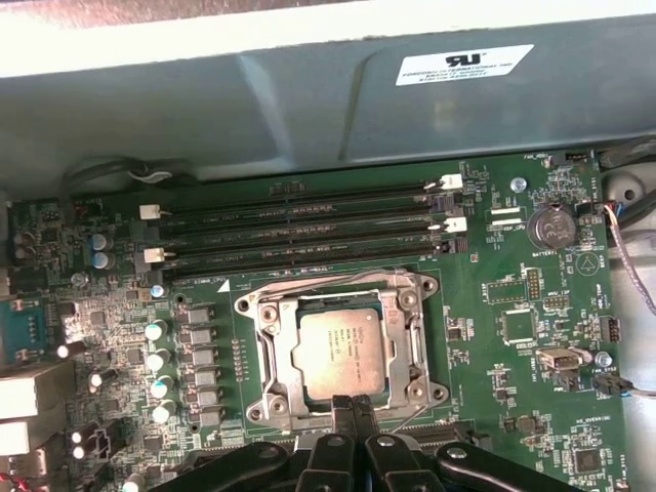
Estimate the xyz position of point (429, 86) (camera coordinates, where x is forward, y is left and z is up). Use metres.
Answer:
(0.111, -0.028, 0.045)

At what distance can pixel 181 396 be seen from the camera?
0.205 m

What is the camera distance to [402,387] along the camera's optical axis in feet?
0.653

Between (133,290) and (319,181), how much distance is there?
0.109 m

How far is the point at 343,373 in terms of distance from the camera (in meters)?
0.199

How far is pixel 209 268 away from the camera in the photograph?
20.2 centimetres

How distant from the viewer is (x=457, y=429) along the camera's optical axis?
200 mm

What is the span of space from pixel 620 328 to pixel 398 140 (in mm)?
169

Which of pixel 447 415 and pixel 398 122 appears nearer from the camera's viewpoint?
pixel 398 122

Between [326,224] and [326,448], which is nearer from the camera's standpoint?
[326,448]

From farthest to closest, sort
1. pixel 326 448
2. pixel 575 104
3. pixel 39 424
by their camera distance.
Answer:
pixel 39 424 → pixel 575 104 → pixel 326 448

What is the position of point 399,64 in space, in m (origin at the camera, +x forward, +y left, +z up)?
(0.096, -0.017, 0.044)

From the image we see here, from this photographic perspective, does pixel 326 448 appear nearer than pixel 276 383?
Yes

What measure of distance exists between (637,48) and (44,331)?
10.22 inches

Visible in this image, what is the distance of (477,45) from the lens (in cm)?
9.0

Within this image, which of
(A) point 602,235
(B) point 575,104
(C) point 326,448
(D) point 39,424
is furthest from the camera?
(A) point 602,235

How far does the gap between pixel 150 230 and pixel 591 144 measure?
22.1 cm

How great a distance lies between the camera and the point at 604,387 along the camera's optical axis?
0.657ft

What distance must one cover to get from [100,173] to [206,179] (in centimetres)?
5.4

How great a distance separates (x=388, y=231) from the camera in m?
0.203

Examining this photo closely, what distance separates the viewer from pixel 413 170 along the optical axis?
0.206m

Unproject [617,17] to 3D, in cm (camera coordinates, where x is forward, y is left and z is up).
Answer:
(6.0, -4.4, 3.5)

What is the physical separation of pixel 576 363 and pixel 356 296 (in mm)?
112
